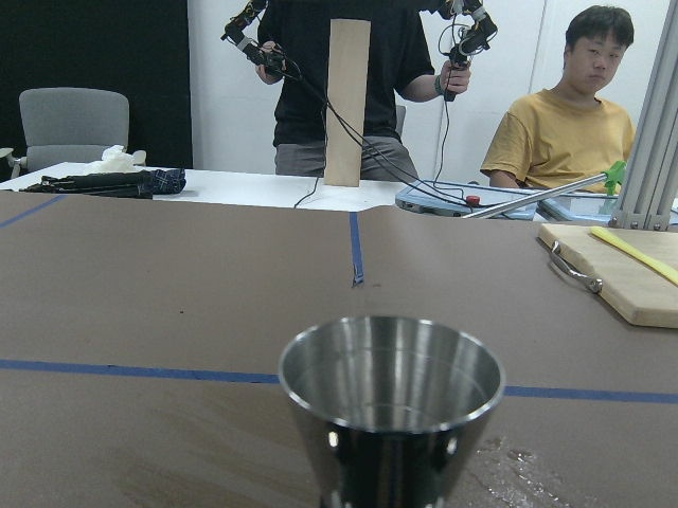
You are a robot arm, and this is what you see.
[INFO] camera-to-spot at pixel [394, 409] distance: 24.9 cm
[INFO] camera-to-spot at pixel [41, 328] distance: 36.1 cm
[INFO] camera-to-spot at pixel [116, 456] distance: 25.1 cm
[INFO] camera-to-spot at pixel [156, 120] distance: 228.8 cm
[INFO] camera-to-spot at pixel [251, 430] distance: 27.5 cm
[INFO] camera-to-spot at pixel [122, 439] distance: 26.3 cm
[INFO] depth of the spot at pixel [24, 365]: 31.8 cm
